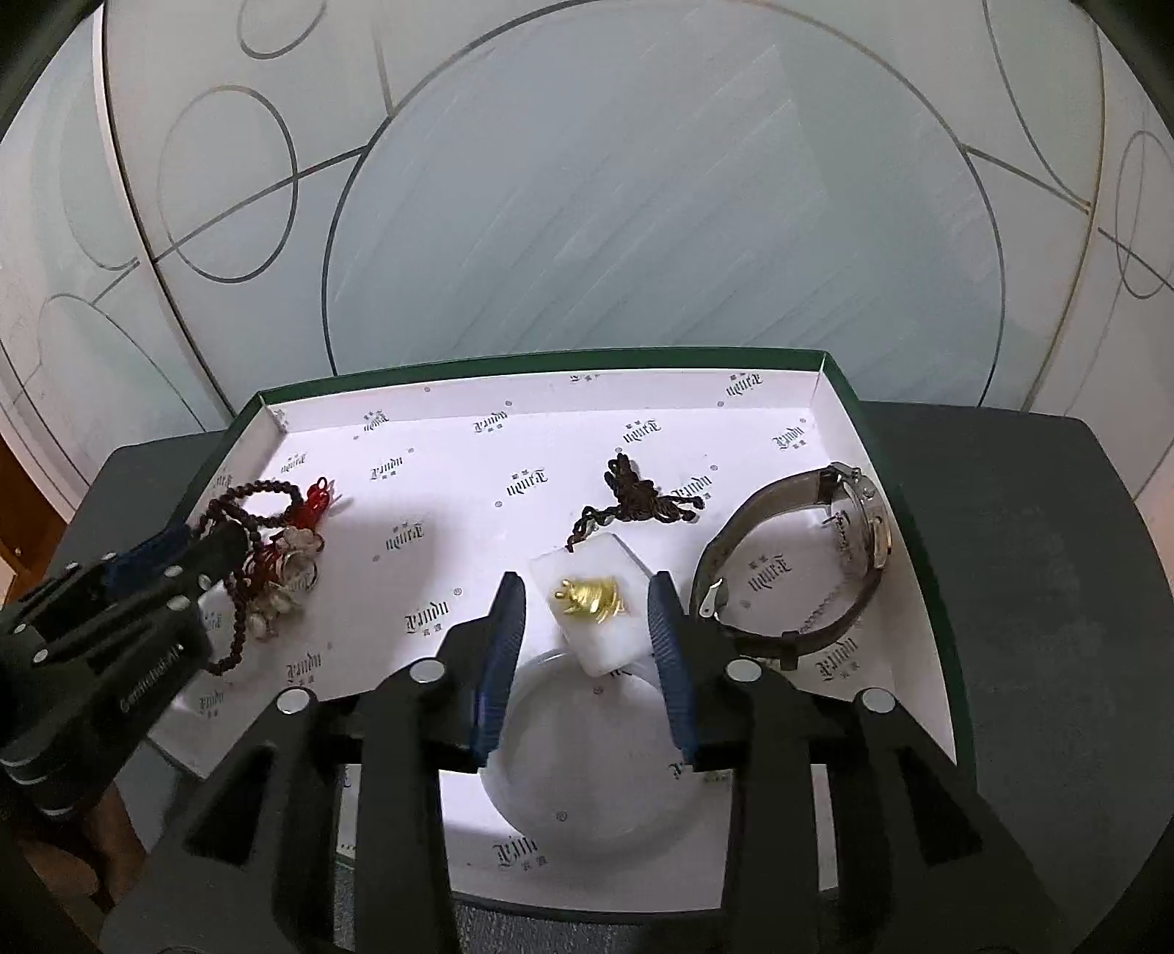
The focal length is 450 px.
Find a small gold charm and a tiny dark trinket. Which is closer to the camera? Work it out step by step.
Small gold charm: pixel (588, 597), depth: about 14.3 cm
Tiny dark trinket: pixel (637, 498), depth: about 18.1 cm
Depths: 14.3 < 18.1
Answer: small gold charm
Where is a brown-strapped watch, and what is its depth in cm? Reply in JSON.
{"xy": [829, 485], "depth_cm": 15.4}
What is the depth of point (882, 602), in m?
0.137
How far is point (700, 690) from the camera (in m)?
0.075
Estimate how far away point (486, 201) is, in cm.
20.4
